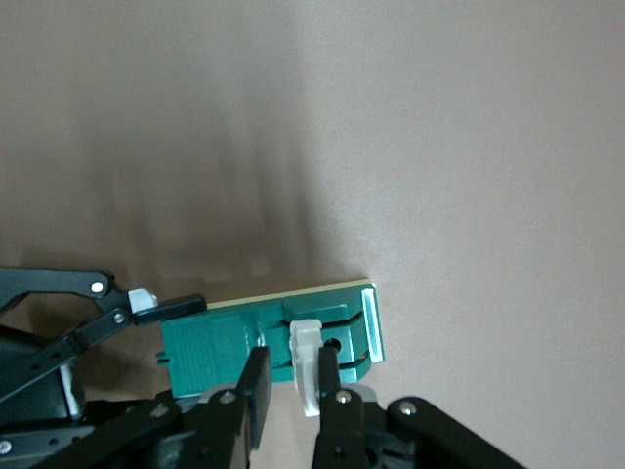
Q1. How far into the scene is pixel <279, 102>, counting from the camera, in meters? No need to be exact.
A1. 0.22 meters

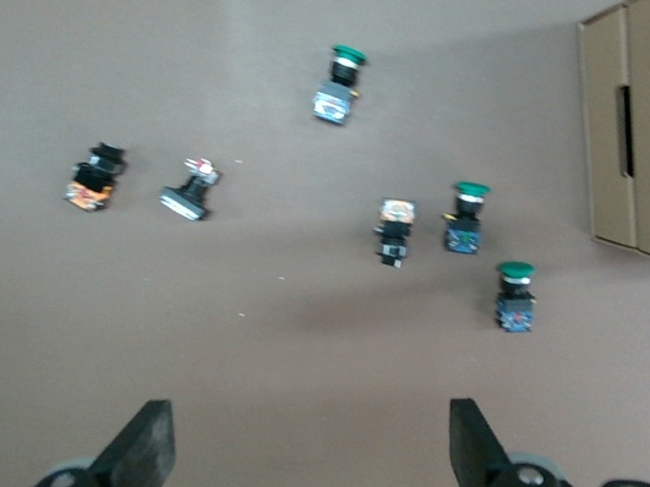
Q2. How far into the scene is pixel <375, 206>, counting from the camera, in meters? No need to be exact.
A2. 0.55 meters

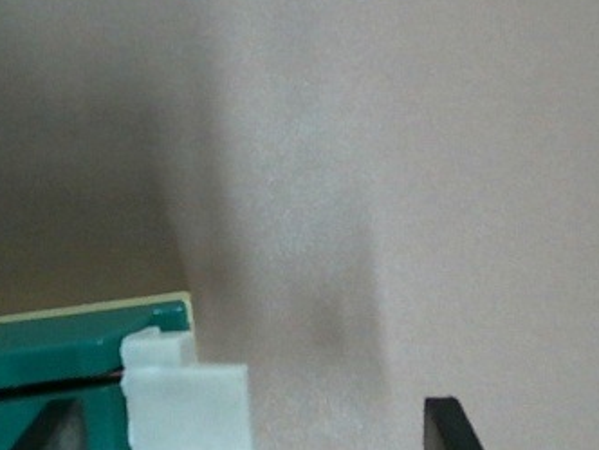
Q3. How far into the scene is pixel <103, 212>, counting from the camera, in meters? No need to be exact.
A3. 0.20 meters

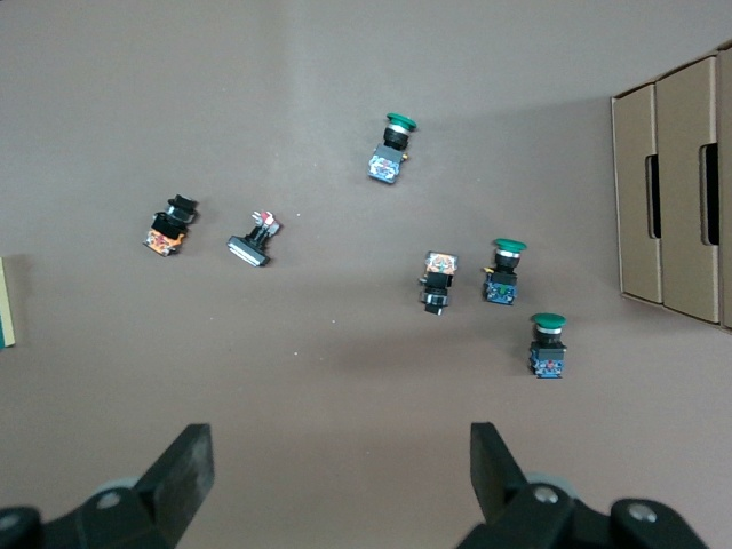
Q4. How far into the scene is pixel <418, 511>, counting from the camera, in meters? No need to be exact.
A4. 0.62 meters

